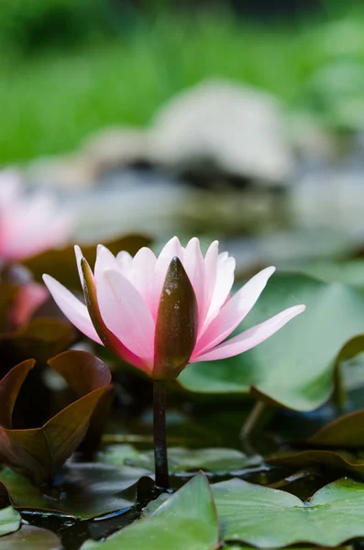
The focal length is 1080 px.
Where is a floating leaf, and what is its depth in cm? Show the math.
Position in the image: (185, 458)
Edge pixels: (103, 455), (260, 462)
Size in pixels = √((260 − 103)² + (462 − 455)²) = 157 px
True size ≈ 8.1 cm
Depth = focal length × true size ÷ size in pixels = 1080 × 8.1 ÷ 157 = 55.7 cm
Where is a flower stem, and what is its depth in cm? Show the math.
Position in the image: (159, 434)
Edge pixels: (159, 380), (161, 488)
Size in pixels = √((161 − 159)² + (488 − 380)²) = 108 px
True size ≈ 4.8 cm
Depth = focal length × true size ÷ size in pixels = 1080 × 4.8 ÷ 108 = 48.0 cm
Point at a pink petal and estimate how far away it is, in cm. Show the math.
Position in the image: (250, 336)
Edge pixels: (193, 362), (305, 308)
Size in pixels = √((305 − 193)² + (362 − 308)²) = 124 px
True size ≈ 5.4 cm
Depth = focal length × true size ÷ size in pixels = 1080 × 5.4 ÷ 124 = 47.0 cm
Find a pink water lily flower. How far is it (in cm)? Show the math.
Position in the image: (147, 303)
Edge pixels: (53, 296), (303, 311)
Size in pixels = √((303 − 53)² + (311 − 296)²) = 250 px
True size ≈ 10.7 cm
Depth = focal length × true size ÷ size in pixels = 1080 × 10.7 ÷ 250 = 46.2 cm
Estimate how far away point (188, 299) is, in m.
0.451
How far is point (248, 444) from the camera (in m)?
0.593
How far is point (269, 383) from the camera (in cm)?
58.1
